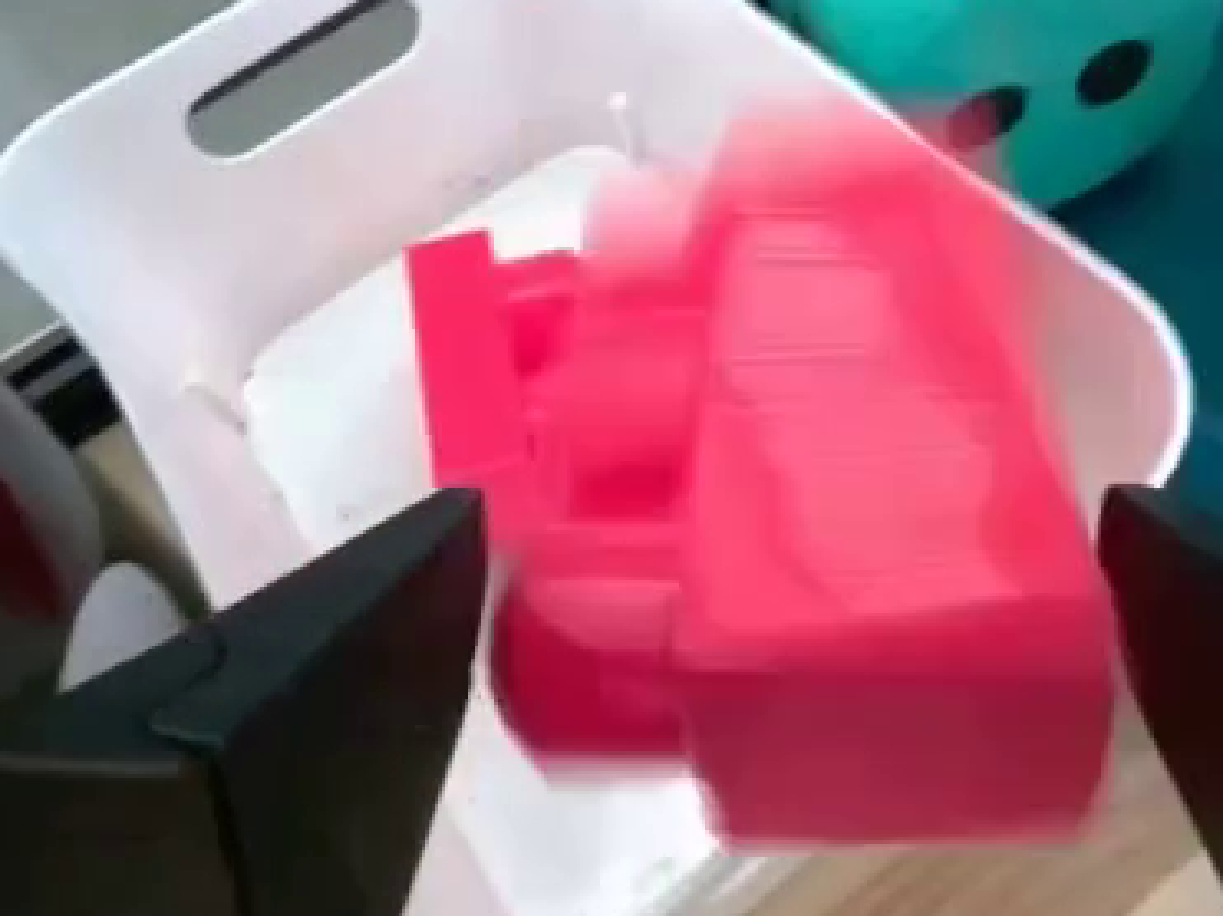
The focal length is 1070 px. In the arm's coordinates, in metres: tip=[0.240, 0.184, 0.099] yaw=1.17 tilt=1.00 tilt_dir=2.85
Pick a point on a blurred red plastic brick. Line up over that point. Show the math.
Blurred red plastic brick: at (789, 525)
Going straight down, the gripper lands at: (811, 539)
Offset right in the image ~ -0.002 m
Offset up in the image ~ -0.004 m
Image right, in the arm's axes = (cos(yaw), sin(yaw)) = (cos(1.17), sin(1.17)) = (0.390, 0.921)
Image up, in the arm's axes = (-sin(yaw), cos(yaw)) = (-0.921, 0.390)
Move = offset right * image right + offset up * image up = -0.002 * (0.390, 0.921) + (-0.004) * (-0.921, 0.390) = (0.003, -0.003) m
New position = tip + move = (0.240, 0.184) + (0.003, -0.003) = (0.243, 0.181) m
Length of the move = sqrt(0.003**2 + (-0.003)**2) = 0.004 m
Lined up already (within 0.02 m)? 0.004 < 0.02, so yes
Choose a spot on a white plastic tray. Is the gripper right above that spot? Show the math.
White plastic tray: at (314, 116)
Going straight down, the gripper lands at: (811, 539)
Offset right in the image ~ -0.110 m
Offset up in the image ~ 0.139 m
Image right, in the arm's axes = (cos(yaw), sin(yaw)) = (cos(1.17), sin(1.17)) = (0.390, 0.921)
Image up, in the arm's axes = (-sin(yaw), cos(yaw)) = (-0.921, 0.390)
Move = offset right * image right + offset up * image up = -0.110 * (0.390, 0.921) + 0.139 * (-0.921, 0.390) = (-0.171, -0.047) m
New position = tip + move = (0.240, 0.184) + (-0.171, -0.047) = (0.069, 0.137) m
Length of the move = sqrt((-0.171)**2 + (-0.047)**2) = 0.177 m
Lined up (within 0.02 m)? 0.177 >= 0.02, so no
